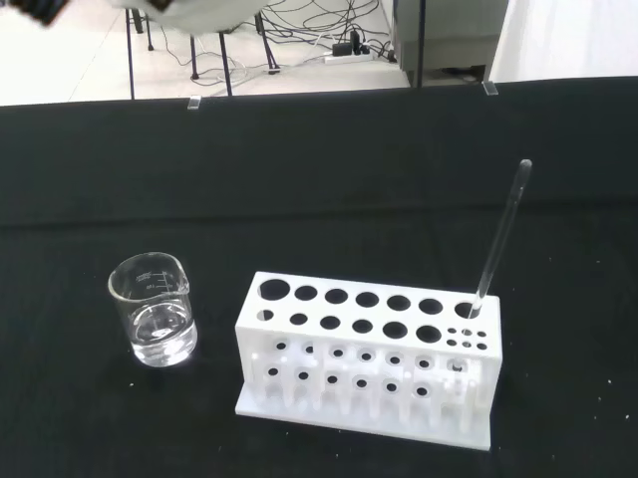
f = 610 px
(1) Which is more close to camera, the rod at (501,237) or the spot at (208,286)?
Solution: rod at (501,237)
(2) How far is the spot at (280,342) from me, looking through this camera (centimetres)? No need to be exact.
Solution: 55
(3) How far is the spot at (7,463) from where the picture was taken (centimetres)? No need to be exact.
Solution: 54
(4) i need the depth for the spot at (57,106)
Answer in centimetres. No need to be exact.
Solution: 103
(5) From where this photo was taken, how far away is the spot at (388,388) (centimetres)? No need to be exact.
Solution: 56
(6) Distance of the rod at (501,237) relative to the spot at (57,106) (centimetres)? No need to be exact.
Solution: 84
(7) How much is the distance from the spot at (280,342) to the spot at (38,82) (centimetres)? No need to be exact.
Solution: 260
(8) Find the depth of the spot at (38,82). Answer in centimetres. No need to be exact.
Solution: 271
